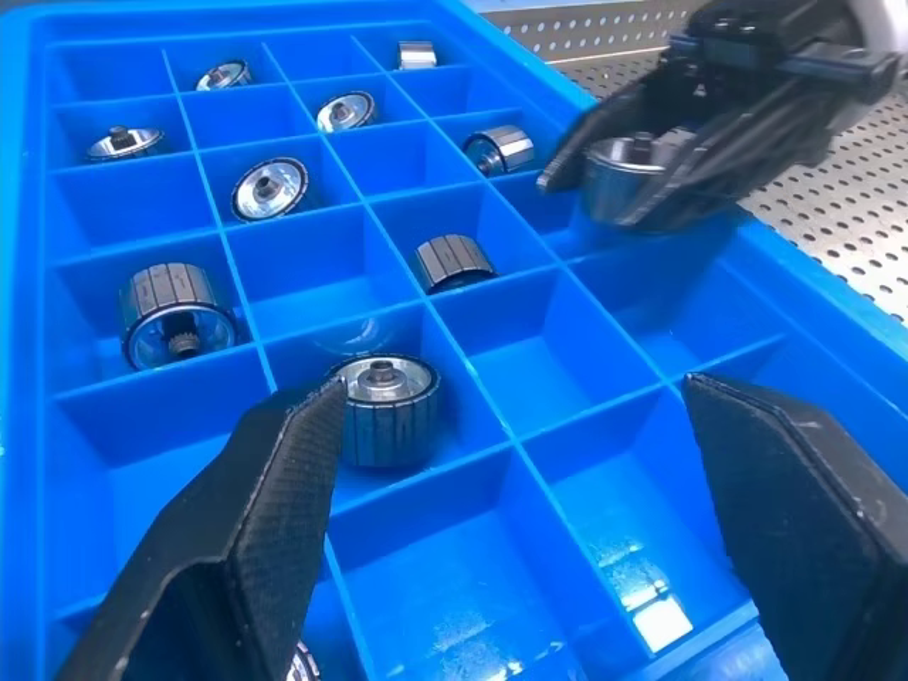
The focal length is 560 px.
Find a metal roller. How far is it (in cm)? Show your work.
Position in the image: (392, 389)
Endpoints: (385, 355), (385, 467)
Apparent size = 467 - 355 = 112 px
True size ≈ 3.7 cm
Depth = focal length · true size / apparent size = 560 · 3.7 / 112 = 18.5 cm
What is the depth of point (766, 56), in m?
0.177
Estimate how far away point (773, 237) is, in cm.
19.7
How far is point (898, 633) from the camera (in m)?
0.057
